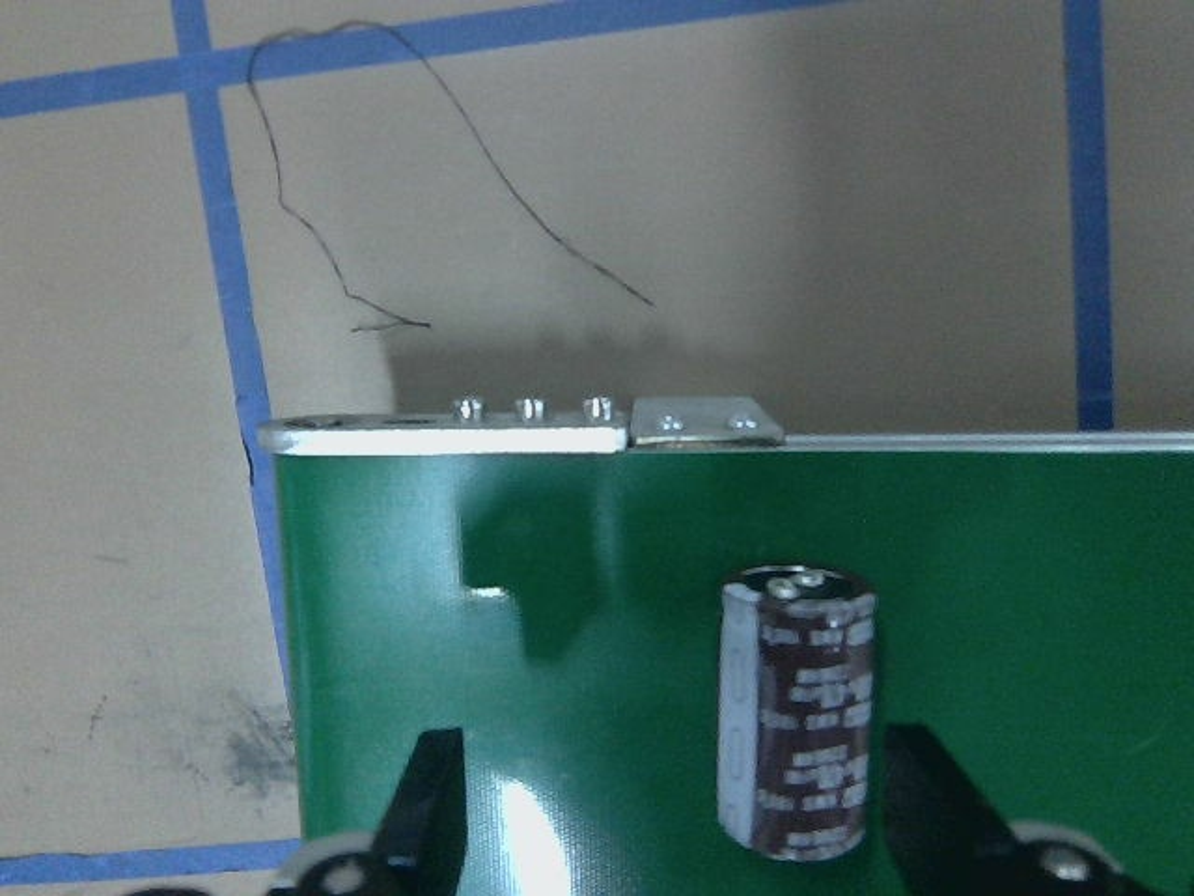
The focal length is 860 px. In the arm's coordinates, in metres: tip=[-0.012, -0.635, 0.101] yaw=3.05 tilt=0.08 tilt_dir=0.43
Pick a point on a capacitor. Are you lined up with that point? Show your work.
Capacitor: at (797, 624)
Where the gripper would land: (668, 688)
Error right in the image ~ 0.025 m
Error up in the image ~ 0.020 m
Image right, in the arm's axes = (cos(yaw), sin(yaw)) = (cos(3.05), sin(3.05)) = (-0.996, 0.091)
Image up, in the arm's axes = (-sin(yaw), cos(yaw)) = (-0.091, -0.996)
Move = error right * image right + error up * image up = 0.025 * (-0.996, 0.091) + 0.020 * (-0.091, -0.996) = (-0.027, -0.018) m
Target = tip + move = (-0.012, -0.635) + (-0.027, -0.018) = (-0.039, -0.653) m
Length of the move = sqrt((-0.027)**2 + (-0.018)**2) = 0.032 m
Lined up (within 0.02 m)? 0.032 >= 0.02, so no
